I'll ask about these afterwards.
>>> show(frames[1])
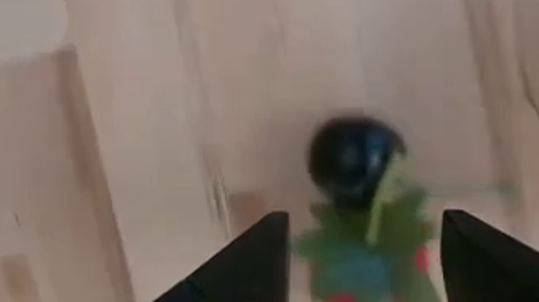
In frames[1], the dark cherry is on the right.
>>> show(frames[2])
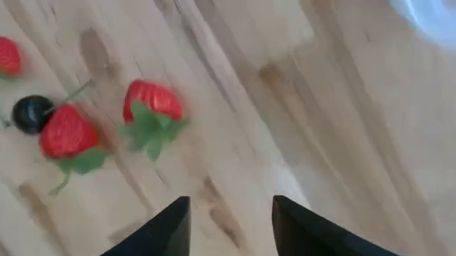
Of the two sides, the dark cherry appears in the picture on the left.
